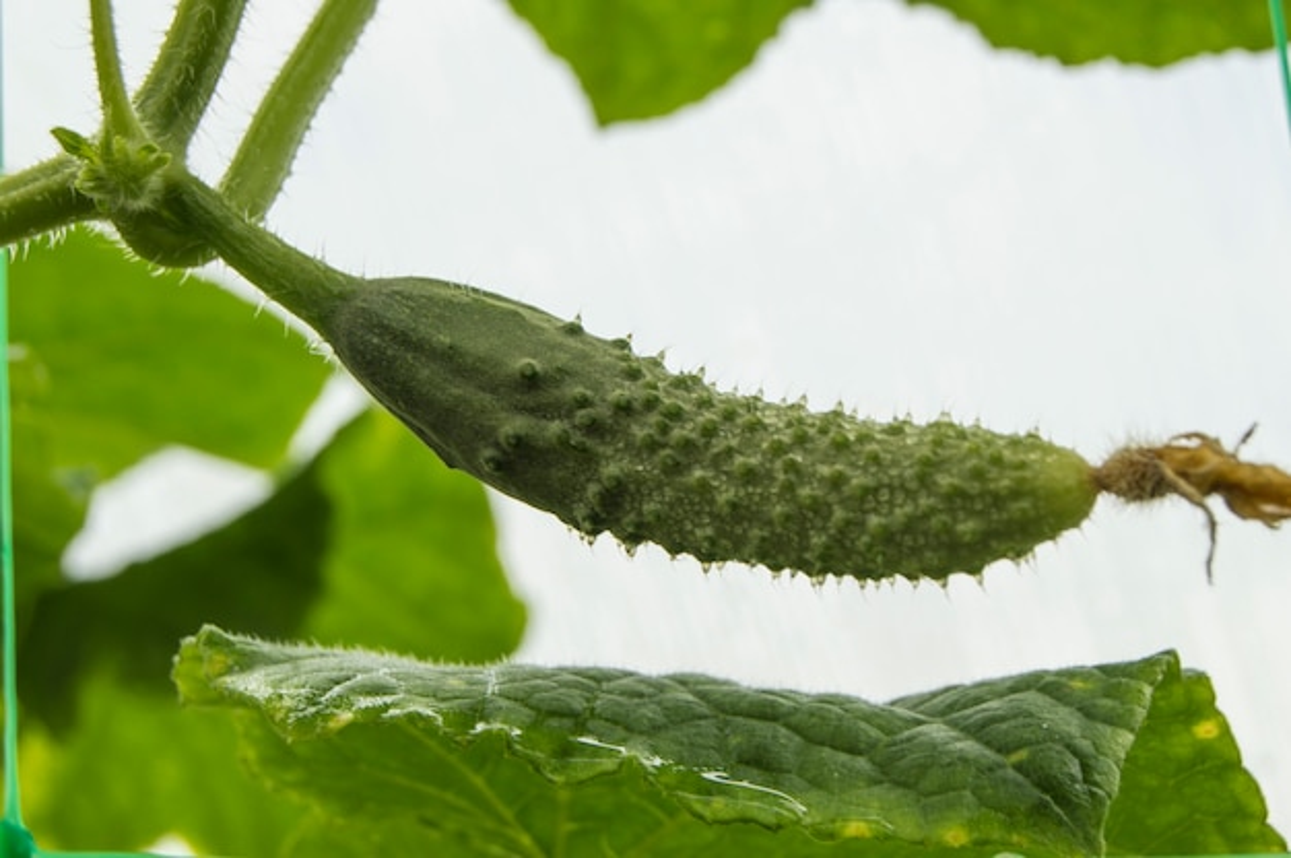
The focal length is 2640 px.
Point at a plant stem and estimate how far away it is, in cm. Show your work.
Position in the image: (260, 254)
Edge pixels: (172, 190), (335, 306)
Span in pixels = sqrt((335 - 172)^2 + (306 - 190)^2) = 200 px
Physical span ≈ 2.1 cm
Distance from the camera = focal length * physical span / span in pixels = 2640 * 2.1 / 200 = 27.7 cm
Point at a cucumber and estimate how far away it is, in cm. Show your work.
Position in the image: (665, 432)
Edge pixels: (176, 215), (1073, 524)
Span in pixels = sqrt((1073 - 176)^2 + (524 - 215)^2) = 949 px
Physical span ≈ 9.3 cm
Distance from the camera = focal length * physical span / span in pixels = 2640 * 9.3 / 949 = 25.9 cm
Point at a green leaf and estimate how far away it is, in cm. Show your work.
Position in the image: (300, 576)
Edge pixels: (23, 646), (489, 526)
Span in pixels = sqrt((489 - 23)^2 + (646 - 526)^2) = 481 px
Physical span ≈ 8.9 cm
Distance from the camera = focal length * physical span / span in pixels = 2640 * 8.9 / 481 = 48.8 cm
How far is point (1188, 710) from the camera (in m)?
0.301
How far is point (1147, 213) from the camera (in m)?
0.450
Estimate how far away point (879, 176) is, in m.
0.470
